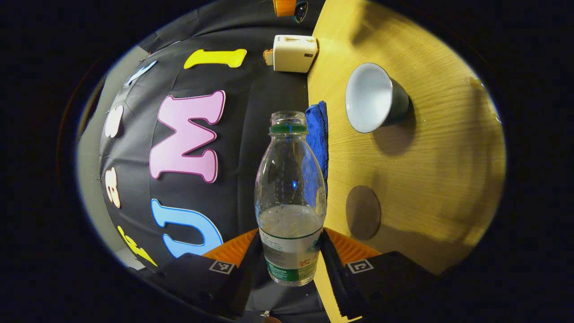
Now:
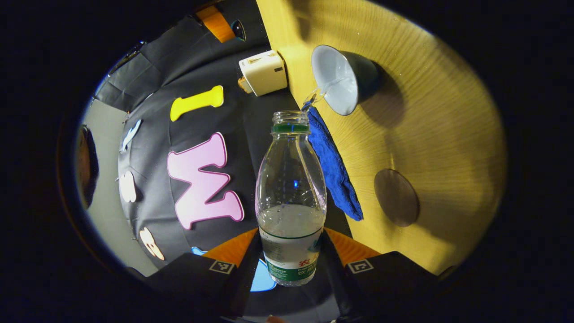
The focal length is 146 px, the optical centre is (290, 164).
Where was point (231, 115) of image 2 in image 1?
[241, 79]
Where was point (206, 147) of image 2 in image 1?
[205, 101]
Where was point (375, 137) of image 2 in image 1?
[369, 157]
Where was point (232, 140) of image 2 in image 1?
[233, 102]
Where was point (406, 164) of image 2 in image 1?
[385, 191]
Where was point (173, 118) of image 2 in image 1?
[186, 66]
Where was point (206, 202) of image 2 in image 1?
[183, 154]
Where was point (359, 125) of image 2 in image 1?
[360, 139]
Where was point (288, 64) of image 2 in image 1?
[320, 55]
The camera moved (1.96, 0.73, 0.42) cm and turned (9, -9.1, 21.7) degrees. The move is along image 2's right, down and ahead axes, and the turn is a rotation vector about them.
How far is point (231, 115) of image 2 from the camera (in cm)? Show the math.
In image 1: (241, 79)
Lens distortion: too large to triangulate
Depth ≈ 52.4 cm
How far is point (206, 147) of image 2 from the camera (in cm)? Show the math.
In image 1: (205, 101)
Lens distortion: too large to triangulate
Depth ≈ 47.6 cm
